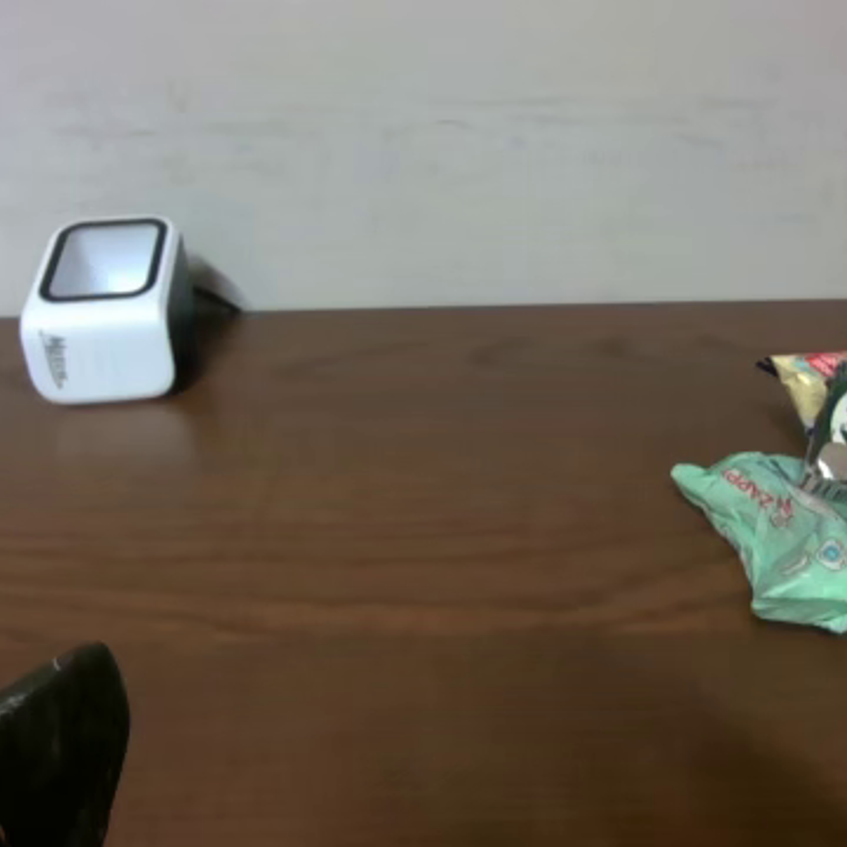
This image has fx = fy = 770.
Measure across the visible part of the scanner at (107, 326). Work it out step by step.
Real size ≈ 12.4 cm
Opposite edges: (107, 219), (107, 401)
Size in pixels = 401 - 219 = 182 px
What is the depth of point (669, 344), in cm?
55.8
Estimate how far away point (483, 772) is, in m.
0.27
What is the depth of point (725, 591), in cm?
34.2
